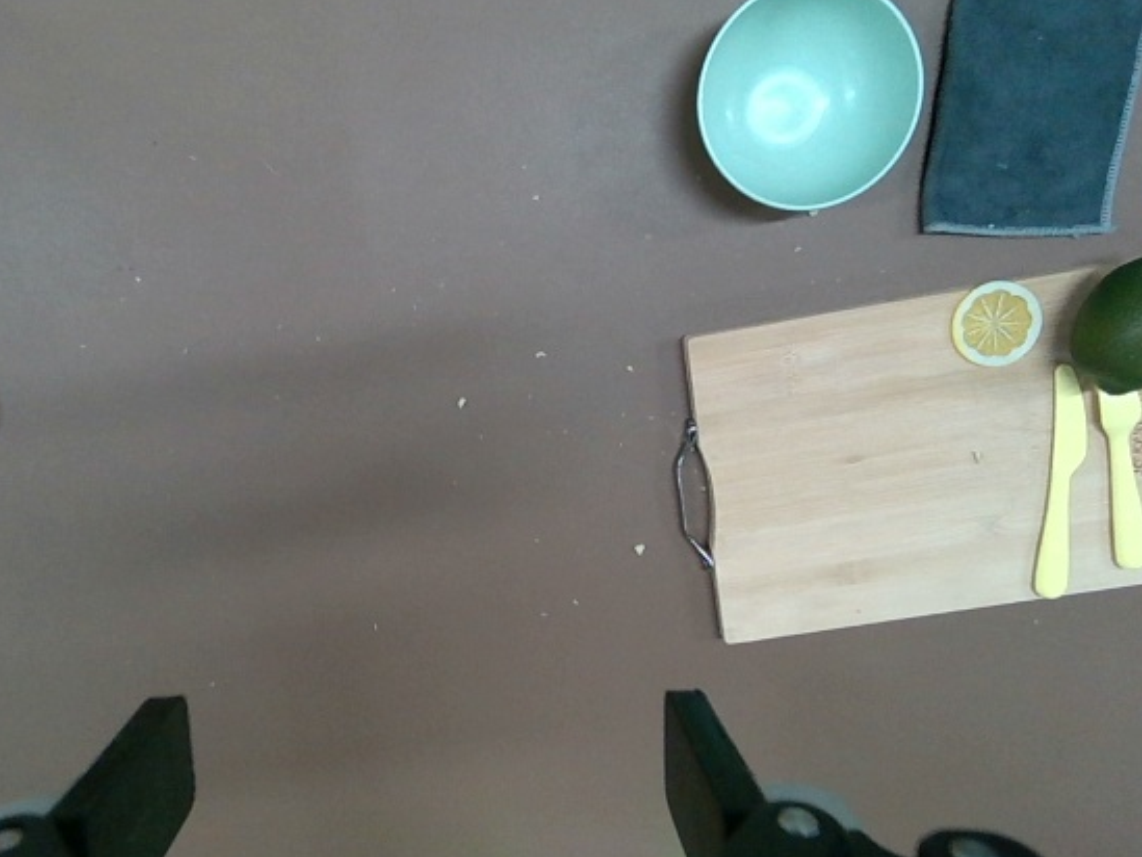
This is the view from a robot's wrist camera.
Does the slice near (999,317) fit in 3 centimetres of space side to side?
No
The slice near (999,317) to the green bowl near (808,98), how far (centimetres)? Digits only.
19.8
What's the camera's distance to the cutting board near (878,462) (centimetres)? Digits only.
57.0
